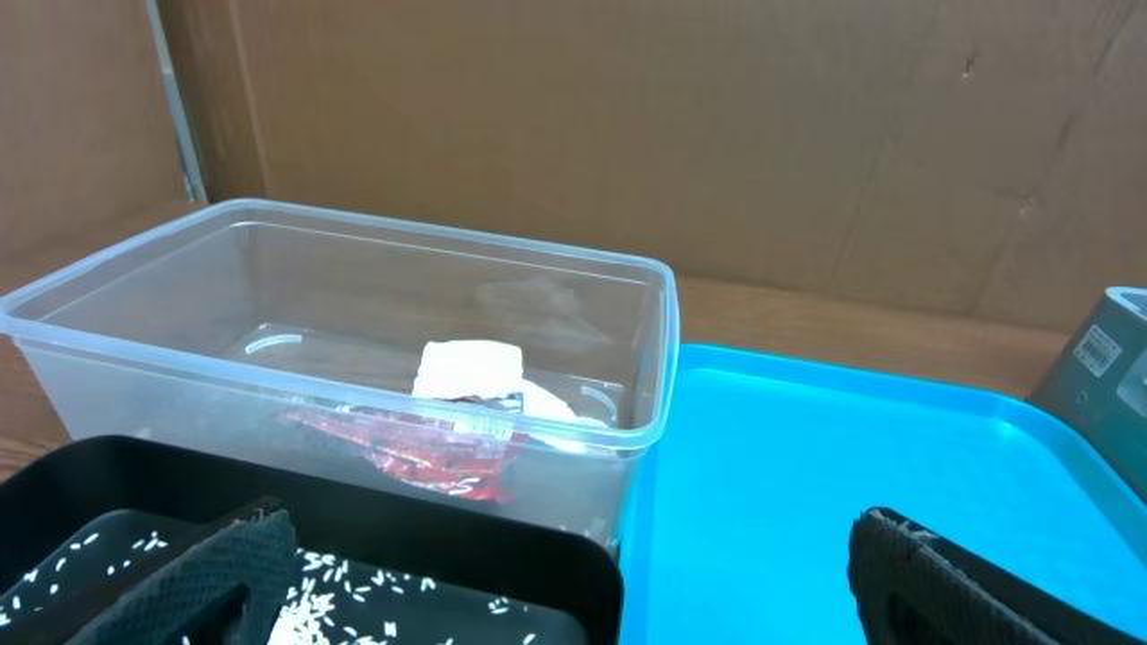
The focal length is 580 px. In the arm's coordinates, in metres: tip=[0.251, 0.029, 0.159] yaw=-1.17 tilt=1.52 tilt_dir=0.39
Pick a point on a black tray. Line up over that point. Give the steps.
Black tray: at (117, 486)
Where the gripper would land: below the image
Error right in the image ≈ -0.210 m
Error up in the image ≈ 0.144 m
Image right, in the arm's axes = (cos(yaw), sin(yaw)) = (cos(-1.17), sin(-1.17)) = (0.390, -0.921)
Image up, in the arm's axes = (-sin(yaw), cos(yaw)) = (0.921, 0.390)
Move = error right · image right + error up · image up = -0.210 · (0.390, -0.921) + 0.144 · (0.921, 0.390) = (0.051, 0.250) m
Goal = tip + move = (0.251, 0.029) + (0.051, 0.250) = (0.302, 0.279) m
Distance to move = √(0.051² + 0.250²) = 0.255 m
Lined up to begin with (within 0.02 m)? 0.255 ≥ 0.02, so no
